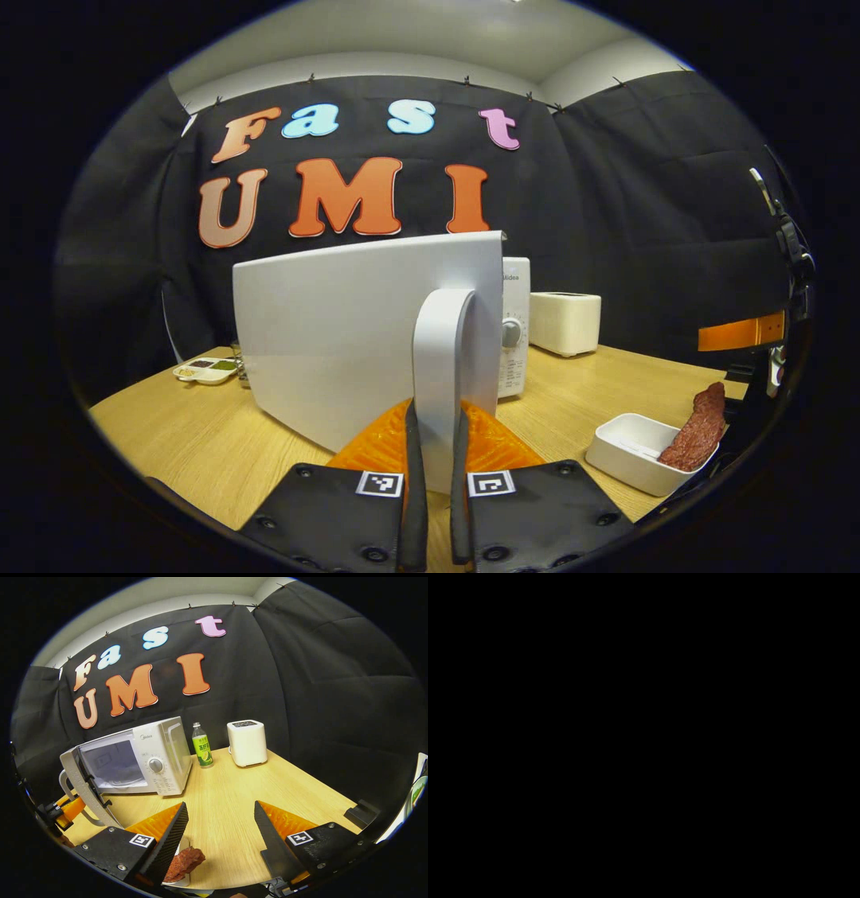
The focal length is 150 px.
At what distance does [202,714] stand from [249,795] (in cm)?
58.3

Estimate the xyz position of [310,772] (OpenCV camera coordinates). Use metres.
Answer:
(0.570, 0.229, 0.676)

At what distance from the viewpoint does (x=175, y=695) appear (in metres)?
0.750

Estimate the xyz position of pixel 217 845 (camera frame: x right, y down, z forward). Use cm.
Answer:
(0.3, 21.6, 17.9)

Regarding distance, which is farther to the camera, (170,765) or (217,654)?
(217,654)

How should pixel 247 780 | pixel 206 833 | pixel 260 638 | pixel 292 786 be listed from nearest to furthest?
pixel 206 833 < pixel 292 786 < pixel 247 780 < pixel 260 638

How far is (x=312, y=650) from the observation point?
453 millimetres

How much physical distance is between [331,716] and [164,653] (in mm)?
988

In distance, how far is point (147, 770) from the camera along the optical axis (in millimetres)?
352

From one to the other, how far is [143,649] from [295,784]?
3.540 feet

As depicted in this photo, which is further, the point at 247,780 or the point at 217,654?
the point at 217,654

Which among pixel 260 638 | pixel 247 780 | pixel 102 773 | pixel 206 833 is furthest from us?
pixel 260 638

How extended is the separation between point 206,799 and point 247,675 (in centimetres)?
74.6

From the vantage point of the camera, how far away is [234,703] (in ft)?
2.564

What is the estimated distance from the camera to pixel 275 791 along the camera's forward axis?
0.996 feet

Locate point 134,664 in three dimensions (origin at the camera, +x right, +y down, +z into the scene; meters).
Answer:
(-0.502, -0.524, 0.673)

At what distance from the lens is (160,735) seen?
334mm

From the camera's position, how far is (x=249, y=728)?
0.443m

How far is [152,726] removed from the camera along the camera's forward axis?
326mm

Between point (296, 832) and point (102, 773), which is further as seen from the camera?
point (102, 773)

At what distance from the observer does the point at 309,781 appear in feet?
0.942

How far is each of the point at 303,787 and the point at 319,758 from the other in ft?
1.601

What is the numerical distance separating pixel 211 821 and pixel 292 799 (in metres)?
0.189
